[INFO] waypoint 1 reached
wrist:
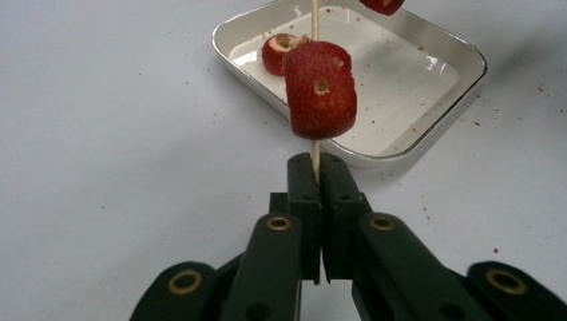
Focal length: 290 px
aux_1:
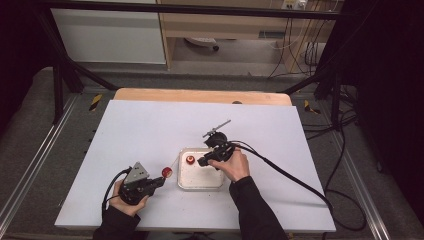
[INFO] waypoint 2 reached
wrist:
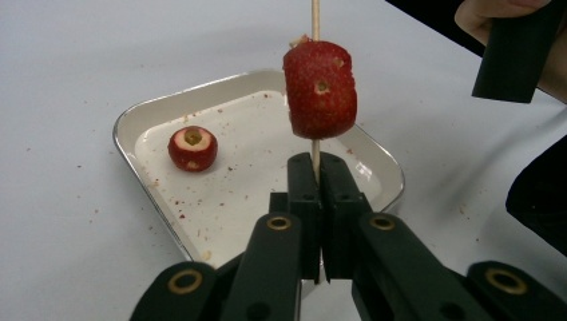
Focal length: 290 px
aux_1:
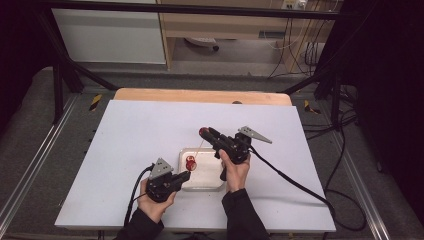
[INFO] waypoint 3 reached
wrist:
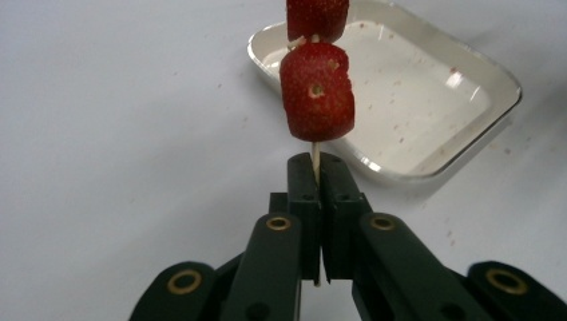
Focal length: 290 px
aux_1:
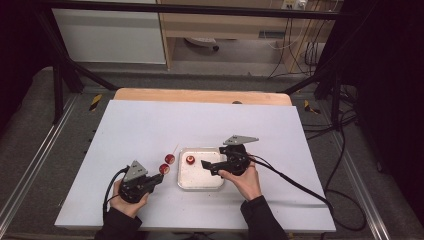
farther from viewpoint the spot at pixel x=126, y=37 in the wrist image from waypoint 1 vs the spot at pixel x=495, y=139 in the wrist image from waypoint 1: the spot at pixel x=126, y=37 in the wrist image from waypoint 1
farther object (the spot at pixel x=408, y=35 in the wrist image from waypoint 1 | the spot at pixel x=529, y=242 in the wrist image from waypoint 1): the spot at pixel x=408, y=35 in the wrist image from waypoint 1
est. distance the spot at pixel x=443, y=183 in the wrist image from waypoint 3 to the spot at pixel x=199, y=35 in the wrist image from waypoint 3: 20.2 cm
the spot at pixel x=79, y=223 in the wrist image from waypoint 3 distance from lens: 13.3 cm
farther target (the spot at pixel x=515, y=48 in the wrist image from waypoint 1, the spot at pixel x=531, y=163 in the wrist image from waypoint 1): the spot at pixel x=515, y=48 in the wrist image from waypoint 1
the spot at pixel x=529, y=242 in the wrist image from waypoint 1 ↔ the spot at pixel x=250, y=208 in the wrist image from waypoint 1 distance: 14.0 cm
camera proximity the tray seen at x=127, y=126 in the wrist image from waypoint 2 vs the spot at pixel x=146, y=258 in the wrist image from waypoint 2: the spot at pixel x=146, y=258 in the wrist image from waypoint 2
